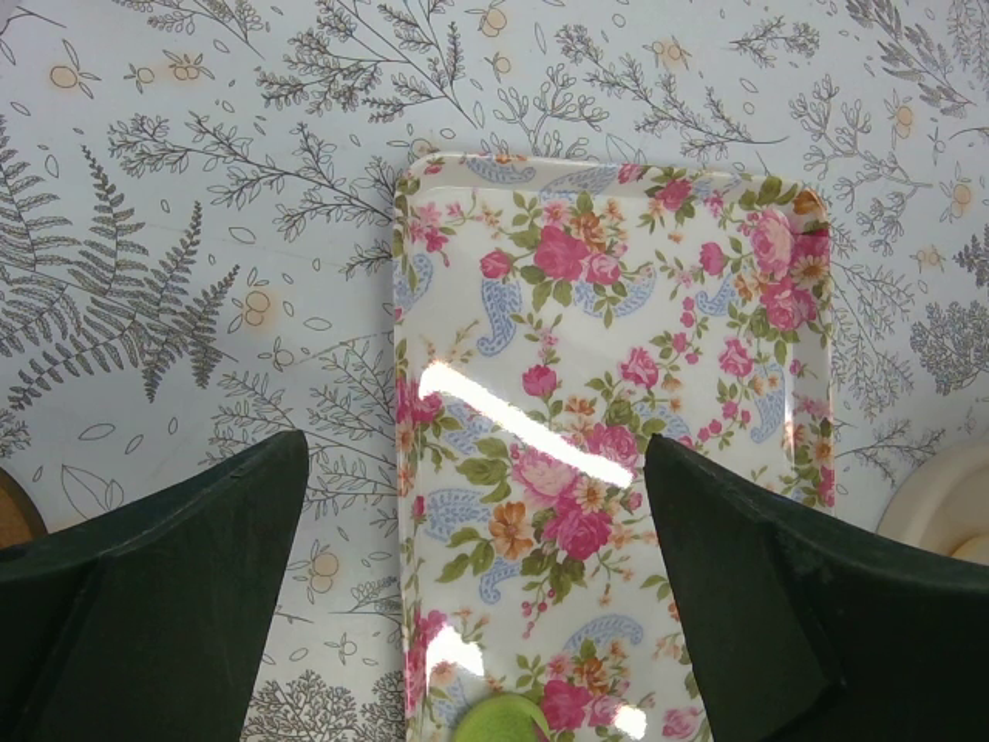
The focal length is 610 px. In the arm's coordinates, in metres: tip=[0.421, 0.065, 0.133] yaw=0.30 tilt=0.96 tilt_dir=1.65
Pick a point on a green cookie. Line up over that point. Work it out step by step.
Green cookie: at (506, 718)
Going straight down, the gripper lands at: (408, 433)
Gap right in the image ≈ 0.045 m
Gap up in the image ≈ -0.123 m
Image right, in the arm's axes = (cos(yaw), sin(yaw)) = (cos(0.30), sin(0.30)) = (0.955, 0.296)
Image up, in the arm's axes = (-sin(yaw), cos(yaw)) = (-0.296, 0.955)
Move = gap right × image right + gap up × image up = 0.045 × (0.955, 0.296) + (-0.123) × (-0.296, 0.955) = (0.079, -0.104) m
New position = tip + move = (0.421, 0.065) + (0.079, -0.104) = (0.500, -0.039) m
Length of the move = √(0.079² + (-0.104)²) = 0.131 m
Lined up to begin with (within 0.02 m)? 0.131 ≥ 0.02, so no
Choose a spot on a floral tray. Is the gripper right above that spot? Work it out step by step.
Floral tray: at (589, 308)
Going straight down, the gripper lands at: (408, 433)
Gap right in the image ≈ 0.083 m
Gap up in the image ≈ 0.055 m
Image right, in the arm's axes = (cos(yaw), sin(yaw)) = (cos(0.30), sin(0.30)) = (0.955, 0.296)
Image up, in the arm's axes = (-sin(yaw), cos(yaw)) = (-0.296, 0.955)
Move = gap right × image right + gap up × image up = 0.083 × (0.955, 0.296) + 0.055 × (-0.296, 0.955) = (0.063, 0.077) m
New position = tip + move = (0.421, 0.065) + (0.063, 0.077) = (0.484, 0.142) m
Length of the move = √(0.063² + 0.077²) = 0.099 m
Lined up (within 0.02 m)? 0.099 ≥ 0.02, so no
